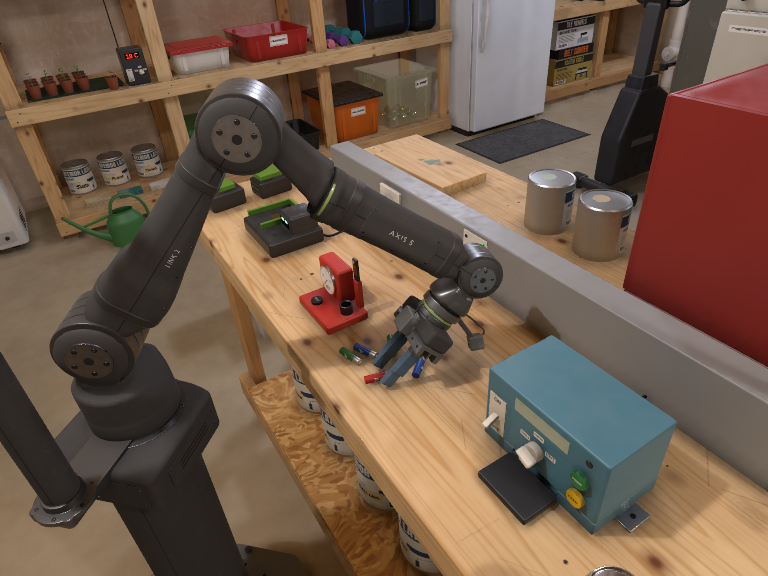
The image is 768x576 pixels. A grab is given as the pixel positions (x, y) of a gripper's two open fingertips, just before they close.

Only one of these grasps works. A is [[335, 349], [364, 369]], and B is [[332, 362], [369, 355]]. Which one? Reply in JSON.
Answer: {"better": "A", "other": "blocked"}

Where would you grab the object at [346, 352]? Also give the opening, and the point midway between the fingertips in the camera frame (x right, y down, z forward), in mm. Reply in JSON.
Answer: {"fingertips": [[334, 352], [366, 366]], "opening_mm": 72, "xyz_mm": [-59, 126, 948]}

